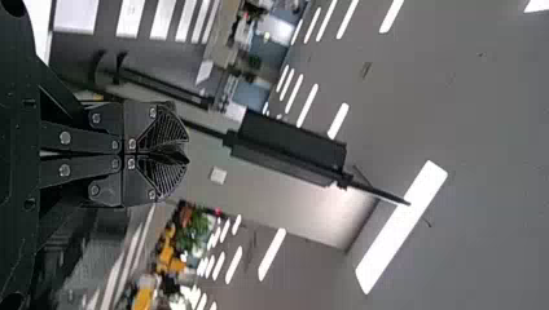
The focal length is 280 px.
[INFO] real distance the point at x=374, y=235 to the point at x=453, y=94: 1.37 m
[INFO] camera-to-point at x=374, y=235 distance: 2.55 m
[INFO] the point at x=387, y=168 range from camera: 2.73 m
